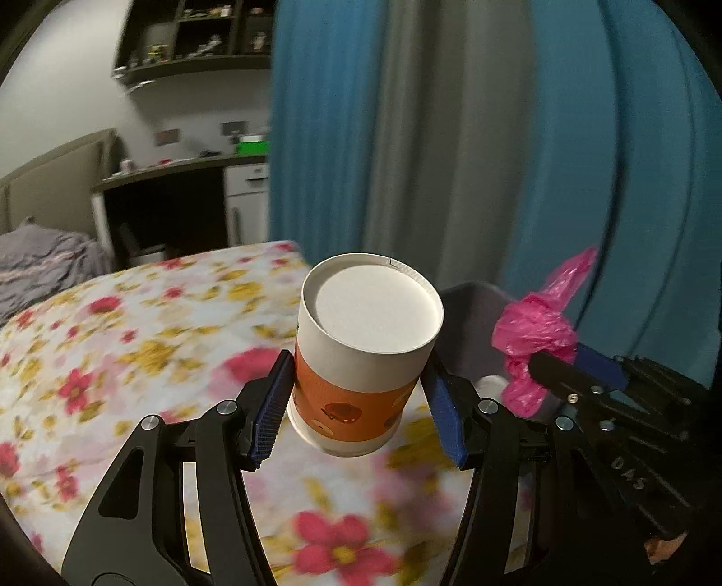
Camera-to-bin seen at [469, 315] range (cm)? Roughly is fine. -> 44 cm
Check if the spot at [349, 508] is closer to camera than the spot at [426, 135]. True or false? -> True
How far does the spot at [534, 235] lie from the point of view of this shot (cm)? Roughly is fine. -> 34 cm
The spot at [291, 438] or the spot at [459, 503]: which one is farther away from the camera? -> The spot at [291, 438]
